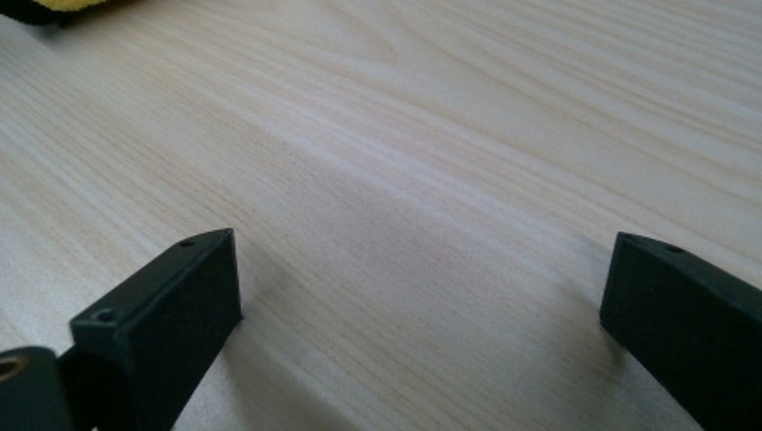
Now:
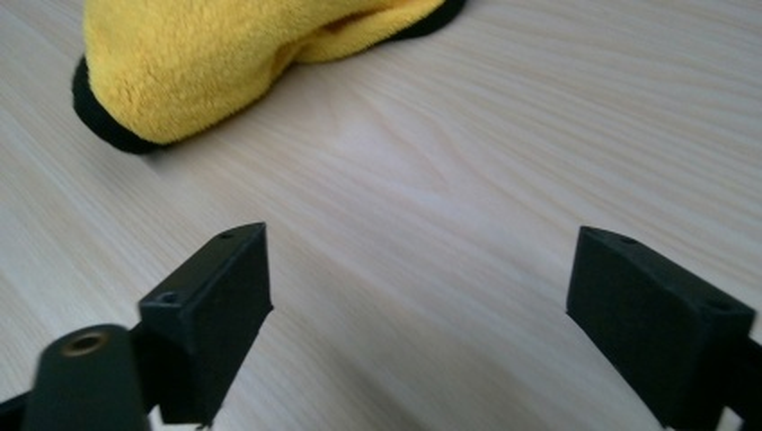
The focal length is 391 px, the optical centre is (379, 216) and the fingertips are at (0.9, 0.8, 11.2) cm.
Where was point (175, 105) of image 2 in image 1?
out of view
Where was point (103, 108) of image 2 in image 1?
out of view
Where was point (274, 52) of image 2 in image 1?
out of view
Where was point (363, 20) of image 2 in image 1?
out of view
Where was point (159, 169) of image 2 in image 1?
[54, 46]
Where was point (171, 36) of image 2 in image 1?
out of view
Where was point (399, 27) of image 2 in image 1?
out of view
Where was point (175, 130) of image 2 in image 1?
[75, 0]
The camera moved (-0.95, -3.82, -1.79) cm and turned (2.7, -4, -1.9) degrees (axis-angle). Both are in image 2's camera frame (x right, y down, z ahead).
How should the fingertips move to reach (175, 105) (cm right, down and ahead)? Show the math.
Same point in image 1: out of view, so can't triangulate
Estimated depth ~ 15.5 cm
Right of the camera ~ -8.2 cm
Down from the camera ~ -4.5 cm
From the fingertips = (right, down, depth) - fingertips = (-8.2, -4.5, 15.5) - (0.9, 0.8, 11.2) = (-9.1, -5.3, 4.3) cm
Between the fingers? no
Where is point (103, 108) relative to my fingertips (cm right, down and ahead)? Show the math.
Same point in image 1: out of view, so can't triangulate
Estimated depth ~ 15.1 cm
Right of the camera = (x - centre x) * depth / focal length = (103 - 379) * 15.1 / 391 = -10.7 cm
Down from the camera = (y - centre y) * depth / focal length = (108 - 216) * 15.1 / 391 = -4.2 cm
From the fingertips = (right, down, depth) - fingertips = (-10.7, -4.2, 15.1) - (0.9, 0.8, 11.2) = (-11.6, -5.0, 3.9) cm
Between the fingers? no
